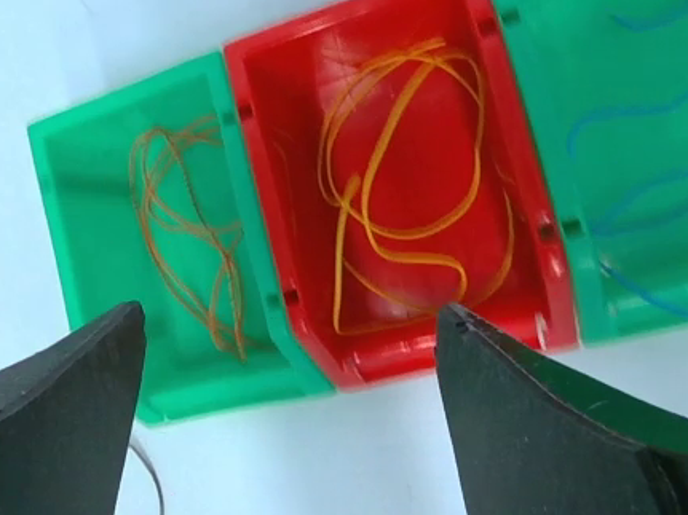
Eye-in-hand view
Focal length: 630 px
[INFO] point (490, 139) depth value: 12 inches
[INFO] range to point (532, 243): 10 inches
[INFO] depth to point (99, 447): 4 inches
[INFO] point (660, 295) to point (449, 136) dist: 5 inches
